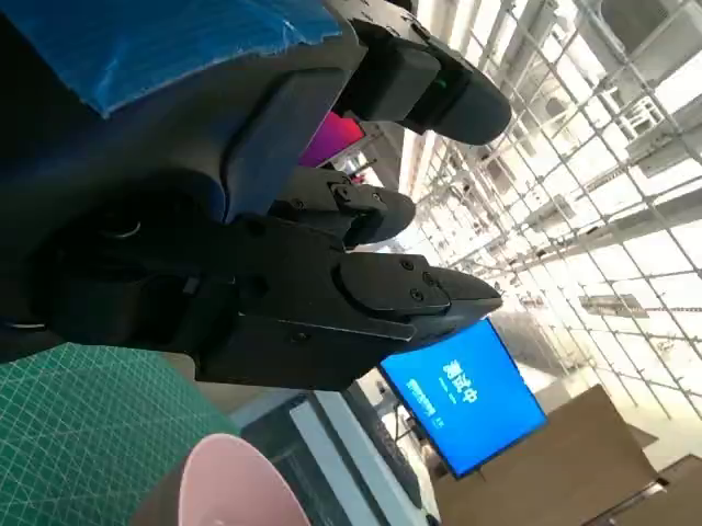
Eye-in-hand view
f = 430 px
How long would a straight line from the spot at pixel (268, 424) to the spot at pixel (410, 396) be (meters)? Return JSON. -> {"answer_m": 0.41}
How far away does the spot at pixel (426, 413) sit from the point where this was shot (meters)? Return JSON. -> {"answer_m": 1.21}
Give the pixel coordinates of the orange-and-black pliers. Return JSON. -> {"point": null}
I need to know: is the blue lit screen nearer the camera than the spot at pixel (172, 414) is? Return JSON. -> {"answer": false}
